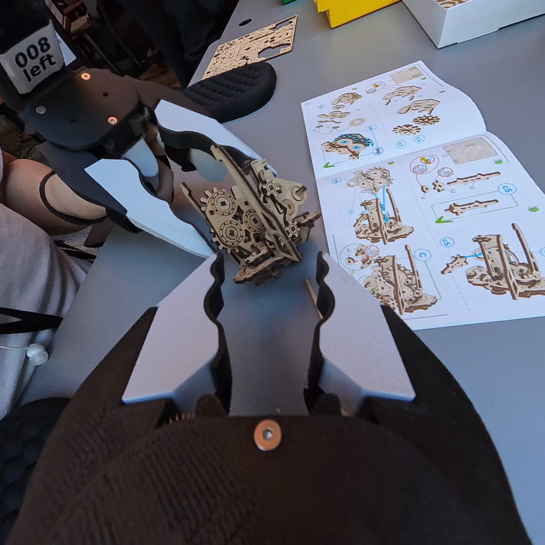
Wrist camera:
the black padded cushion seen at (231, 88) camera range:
34.9 centimeters
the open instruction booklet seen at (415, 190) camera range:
18.4 centimeters
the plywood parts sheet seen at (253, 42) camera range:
46.9 centimeters
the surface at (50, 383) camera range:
20.1 centimeters
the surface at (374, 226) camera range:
18.1 centimeters
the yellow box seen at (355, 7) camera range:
36.6 centimeters
